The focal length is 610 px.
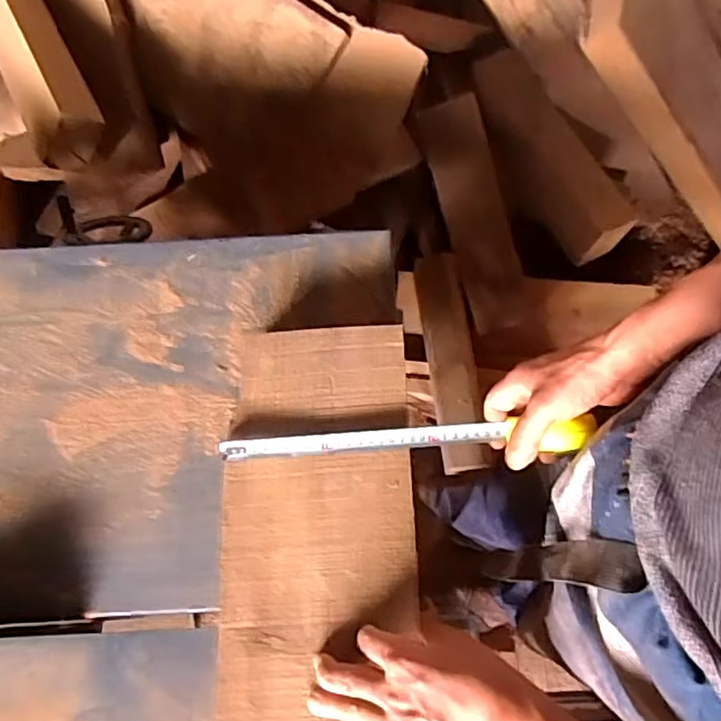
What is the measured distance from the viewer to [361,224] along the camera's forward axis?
138.8 centimetres

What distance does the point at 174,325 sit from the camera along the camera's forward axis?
665 mm

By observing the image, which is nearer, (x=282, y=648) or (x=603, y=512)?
(x=603, y=512)

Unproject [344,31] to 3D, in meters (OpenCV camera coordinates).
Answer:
(-0.025, -0.526, 1.000)

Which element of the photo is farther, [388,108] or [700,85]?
[700,85]

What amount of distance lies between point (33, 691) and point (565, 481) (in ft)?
1.663

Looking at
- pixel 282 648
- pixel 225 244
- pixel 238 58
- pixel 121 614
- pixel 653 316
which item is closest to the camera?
pixel 653 316

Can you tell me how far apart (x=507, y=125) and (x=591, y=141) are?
19.0 centimetres

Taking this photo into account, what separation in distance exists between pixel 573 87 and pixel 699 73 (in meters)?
0.231

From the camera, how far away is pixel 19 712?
0.535m

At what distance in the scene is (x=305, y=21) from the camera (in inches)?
39.64

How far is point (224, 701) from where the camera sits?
0.498 m

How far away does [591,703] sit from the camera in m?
0.576

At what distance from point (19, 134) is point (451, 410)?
926mm

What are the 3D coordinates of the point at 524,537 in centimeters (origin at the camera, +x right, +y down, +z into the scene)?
(26.9, 29.0, 98.5)

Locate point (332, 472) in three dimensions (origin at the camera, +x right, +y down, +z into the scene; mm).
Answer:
(-26, 105, 563)

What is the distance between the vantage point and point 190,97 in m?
1.072

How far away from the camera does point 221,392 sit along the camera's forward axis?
2.098ft

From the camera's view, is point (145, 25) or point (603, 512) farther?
point (145, 25)

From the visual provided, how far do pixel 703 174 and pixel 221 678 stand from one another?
1.177m

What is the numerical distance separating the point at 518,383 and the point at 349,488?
0.179 m

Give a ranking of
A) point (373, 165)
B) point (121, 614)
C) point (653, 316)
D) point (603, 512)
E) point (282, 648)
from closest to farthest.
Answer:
point (603, 512) < point (653, 316) < point (282, 648) < point (121, 614) < point (373, 165)

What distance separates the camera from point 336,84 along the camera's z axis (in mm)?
1020
